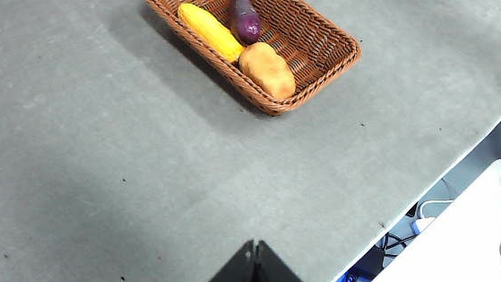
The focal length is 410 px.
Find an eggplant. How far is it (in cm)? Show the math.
Pixel: (245, 19)
Edges: (230, 20), (258, 16)
Apparent span = √((258 − 230)² + (20 − 16)²) = 28 px
Actual span ≈ 4.0 cm
Distance = focal length × actual span ÷ apparent span = 410 × 4.0 ÷ 28 = 58.6 cm
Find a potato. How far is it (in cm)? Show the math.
Pixel: (261, 64)
Edges: (245, 48), (292, 94)
Apparent span = √((292 − 245)² + (94 − 48)²) = 66 px
Actual span ≈ 9.0 cm
Distance = focal length × actual span ÷ apparent span = 410 × 9.0 ÷ 66 = 55.9 cm
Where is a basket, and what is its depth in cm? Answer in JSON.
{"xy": [316, 49], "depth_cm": 63.1}
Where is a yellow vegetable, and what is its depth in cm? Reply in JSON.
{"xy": [197, 18], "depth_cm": 58.7}
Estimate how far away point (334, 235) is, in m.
0.500
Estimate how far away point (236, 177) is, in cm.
52.1
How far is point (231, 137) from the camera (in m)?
0.550
